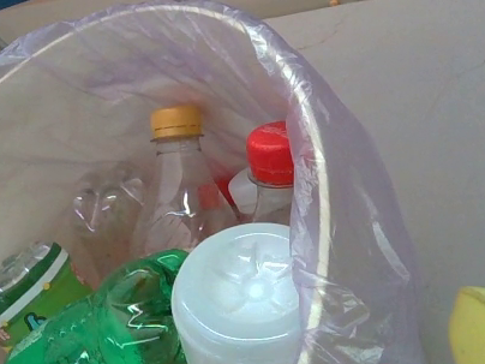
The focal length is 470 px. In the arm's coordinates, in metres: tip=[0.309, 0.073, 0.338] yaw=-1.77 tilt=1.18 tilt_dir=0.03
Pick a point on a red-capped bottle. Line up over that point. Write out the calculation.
Red-capped bottle: pixel (269, 154)
Where the gripper would land: (281, 347)
Offset right in the picture ≈ -0.013 m
Offset up in the picture ≈ 0.086 m
Picture right, in the arm's axes = (cos(yaw), sin(yaw)) = (cos(-1.77), sin(-1.77)) = (-0.198, -0.980)
Picture up, in the arm's axes = (-sin(yaw), cos(yaw)) = (0.980, -0.198)
Move = offset right × picture right + offset up × picture up = -0.013 × (-0.198, -0.980) + 0.086 × (0.980, -0.198) = (0.087, -0.004) m
New position = tip + move = (0.309, 0.073) + (0.087, -0.004) = (0.396, 0.069) m
Length of the move = √(0.087² + (-0.004)²) = 0.087 m
Lined up before the move (within 0.02 m)? 0.087 ≥ 0.02, so no
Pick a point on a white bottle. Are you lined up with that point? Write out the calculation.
White bottle: pixel (234, 294)
Where the gripper would land: (281, 347)
Offset right in the picture ≈ -0.021 m
Offset up in the picture ≈ 0.021 m
Picture right, in the arm's axes = (cos(yaw), sin(yaw)) = (cos(-1.77), sin(-1.77)) = (-0.198, -0.980)
Picture up, in the arm's axes = (-sin(yaw), cos(yaw)) = (0.980, -0.198)
Move = offset right × picture right + offset up × picture up = -0.021 × (-0.198, -0.980) + 0.021 × (0.980, -0.198) = (0.025, 0.016) m
New position = tip + move = (0.309, 0.073) + (0.025, 0.016) = (0.334, 0.089) m
Length of the move = √(0.025² + 0.016²) = 0.030 m
Lined up (within 0.02 m)? 0.030 ≥ 0.02, so no
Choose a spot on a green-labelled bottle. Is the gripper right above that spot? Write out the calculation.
Green-labelled bottle: pixel (106, 357)
Where the gripper would land: (281, 347)
Offset right in the picture ≈ -0.099 m
Offset up in the picture ≈ 0.017 m (measured parallel to the ground, though from here the point appears below the landing spot)
Picture right, in the arm's axes = (cos(yaw), sin(yaw)) = (cos(-1.77), sin(-1.77)) = (-0.198, -0.980)
Picture up, in the arm's axes = (-sin(yaw), cos(yaw)) = (0.980, -0.198)
Move = offset right × picture right + offset up × picture up = -0.099 × (-0.198, -0.980) + 0.017 × (0.980, -0.198) = (0.036, 0.094) m
New position = tip + move = (0.309, 0.073) + (0.036, 0.094) = (0.345, 0.167) m
Length of the move = √(0.036² + 0.094²) = 0.101 m
Lined up (within 0.02 m)? 0.101 ≥ 0.02, so no
